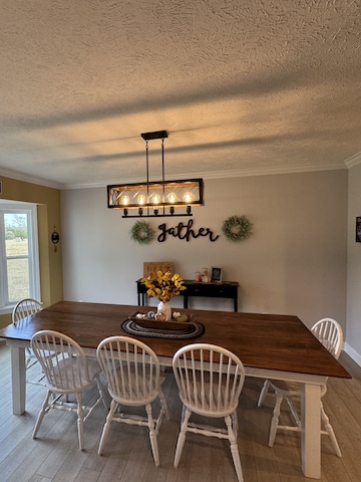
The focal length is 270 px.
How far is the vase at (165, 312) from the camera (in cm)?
243.6
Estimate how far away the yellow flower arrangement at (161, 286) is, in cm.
237.1
